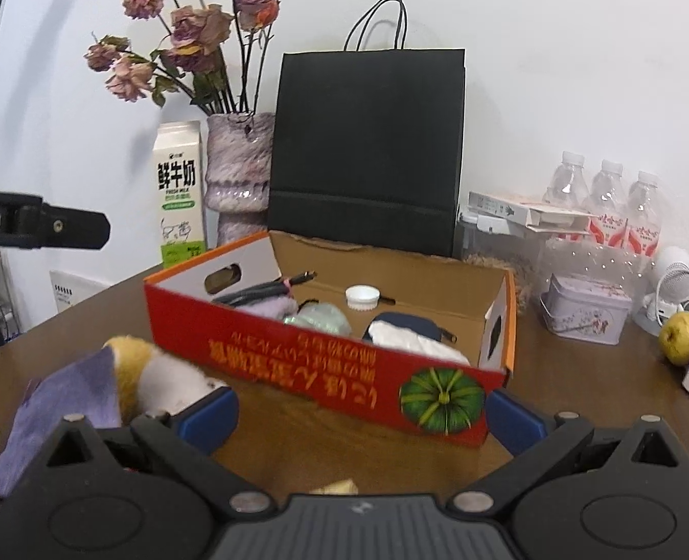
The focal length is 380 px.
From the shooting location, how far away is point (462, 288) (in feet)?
1.432

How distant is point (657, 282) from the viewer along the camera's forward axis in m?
0.410

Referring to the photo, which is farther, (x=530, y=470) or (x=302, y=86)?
(x=302, y=86)

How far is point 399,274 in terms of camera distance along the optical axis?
46.3cm

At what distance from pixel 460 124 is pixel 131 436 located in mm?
424

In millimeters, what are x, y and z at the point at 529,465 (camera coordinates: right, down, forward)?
(36, 36, 62)

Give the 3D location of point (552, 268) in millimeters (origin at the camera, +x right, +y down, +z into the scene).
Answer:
(276, -19, 452)

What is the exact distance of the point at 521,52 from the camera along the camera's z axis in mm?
434

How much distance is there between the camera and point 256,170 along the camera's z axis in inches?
20.31

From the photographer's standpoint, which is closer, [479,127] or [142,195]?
[479,127]

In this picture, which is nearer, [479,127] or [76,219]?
[76,219]

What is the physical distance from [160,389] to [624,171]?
24.12 inches

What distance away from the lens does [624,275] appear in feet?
1.410

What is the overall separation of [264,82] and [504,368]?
59.0 cm

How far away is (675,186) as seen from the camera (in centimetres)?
39.8

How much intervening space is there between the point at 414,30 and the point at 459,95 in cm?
19.4

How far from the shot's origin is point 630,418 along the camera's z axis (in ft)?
0.839

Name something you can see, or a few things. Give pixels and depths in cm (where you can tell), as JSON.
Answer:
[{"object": "red cardboard box", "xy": [322, 367], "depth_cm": 26.9}, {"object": "plush toy", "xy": [157, 377], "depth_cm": 23.1}, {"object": "dark pouch", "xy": [408, 323]}]
